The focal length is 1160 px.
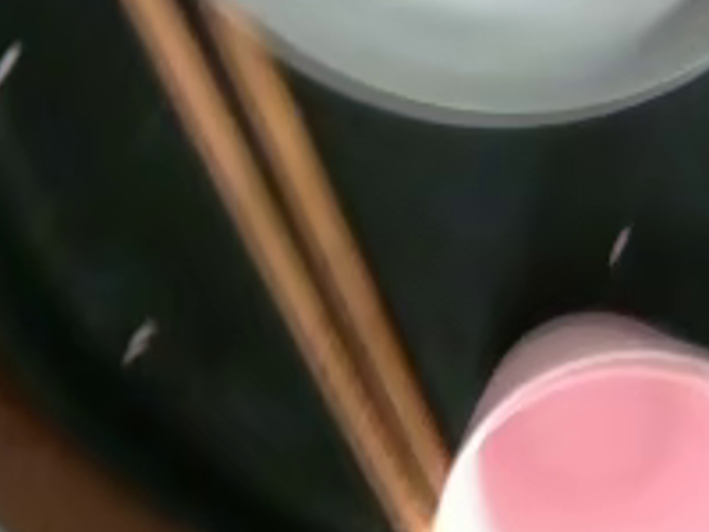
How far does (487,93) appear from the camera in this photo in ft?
0.939

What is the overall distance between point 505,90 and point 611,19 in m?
0.033

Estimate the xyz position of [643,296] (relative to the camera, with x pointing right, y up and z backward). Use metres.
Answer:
(0.076, -0.008, -0.299)

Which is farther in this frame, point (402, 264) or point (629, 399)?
point (402, 264)

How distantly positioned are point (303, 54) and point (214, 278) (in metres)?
0.062

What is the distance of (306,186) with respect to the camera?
300mm

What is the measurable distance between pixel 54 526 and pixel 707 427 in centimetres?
18.3

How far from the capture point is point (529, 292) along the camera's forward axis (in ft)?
0.991

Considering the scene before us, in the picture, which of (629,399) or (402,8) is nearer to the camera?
(629,399)

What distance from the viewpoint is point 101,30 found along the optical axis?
11.89 inches

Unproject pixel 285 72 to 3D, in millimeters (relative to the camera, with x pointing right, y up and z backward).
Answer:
(-16, 48, -299)

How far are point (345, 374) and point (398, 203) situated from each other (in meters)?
0.046

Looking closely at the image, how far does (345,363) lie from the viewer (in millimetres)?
307

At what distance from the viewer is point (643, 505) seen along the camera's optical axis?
23.7cm

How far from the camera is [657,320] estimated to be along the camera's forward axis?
0.300m

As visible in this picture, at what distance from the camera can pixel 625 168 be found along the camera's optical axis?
29.4 centimetres

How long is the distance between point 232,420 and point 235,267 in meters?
0.040

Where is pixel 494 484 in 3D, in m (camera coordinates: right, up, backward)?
(0.028, -0.044, -0.232)

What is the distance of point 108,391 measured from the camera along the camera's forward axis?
0.313m

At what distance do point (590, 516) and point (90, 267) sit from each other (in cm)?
14.5
